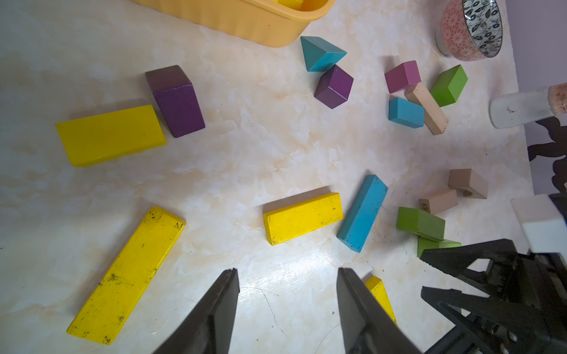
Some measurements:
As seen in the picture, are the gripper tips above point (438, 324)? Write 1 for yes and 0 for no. 1
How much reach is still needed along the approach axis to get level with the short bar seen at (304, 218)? 10.3 cm
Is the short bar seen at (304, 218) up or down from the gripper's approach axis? down
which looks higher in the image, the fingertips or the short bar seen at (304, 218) the short bar seen at (304, 218)
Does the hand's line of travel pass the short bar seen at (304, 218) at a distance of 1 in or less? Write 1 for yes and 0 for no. 0
